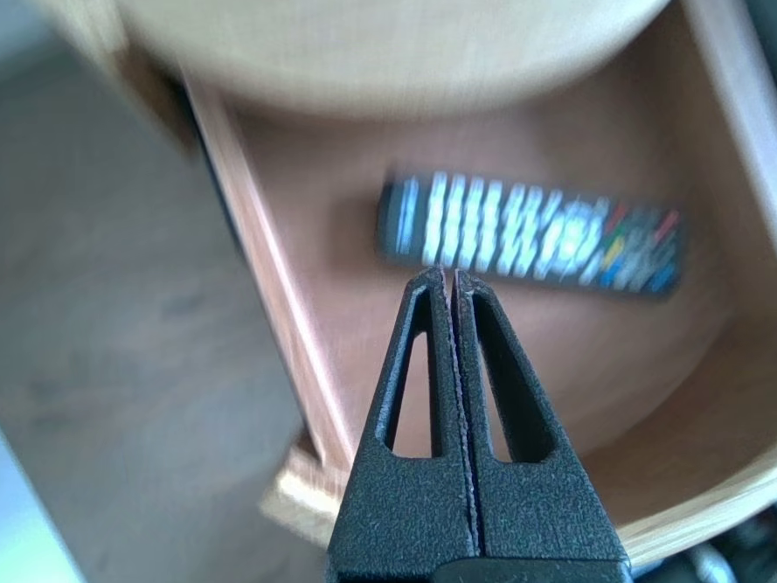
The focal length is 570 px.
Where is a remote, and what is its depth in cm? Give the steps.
Pixel: (533, 238)
Edges: (377, 212), (682, 254)
Size in the image = sqrt((682 - 377)^2 + (254 - 212)^2) = 308 px
Real size ≈ 18.7 cm
Distance from the camera = focal length * real size / size in the image = 570 * 18.7 / 308 = 34.6 cm
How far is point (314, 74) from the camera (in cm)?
25.4
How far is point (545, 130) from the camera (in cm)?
35.3
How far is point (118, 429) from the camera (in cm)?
80.9
